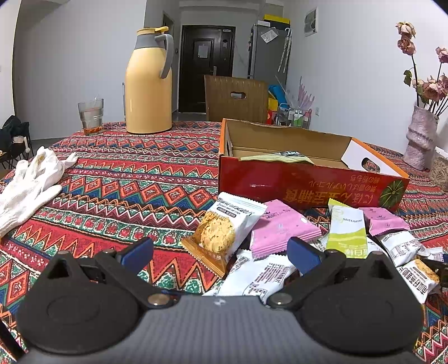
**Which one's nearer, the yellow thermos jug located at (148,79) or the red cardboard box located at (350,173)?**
the red cardboard box

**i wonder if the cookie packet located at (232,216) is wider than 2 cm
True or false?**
true

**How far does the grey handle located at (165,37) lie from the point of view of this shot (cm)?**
42.2 cm

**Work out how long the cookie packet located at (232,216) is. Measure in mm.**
75 mm

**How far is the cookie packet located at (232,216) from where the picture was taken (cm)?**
19.2 cm

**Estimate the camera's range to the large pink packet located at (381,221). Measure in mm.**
211 mm

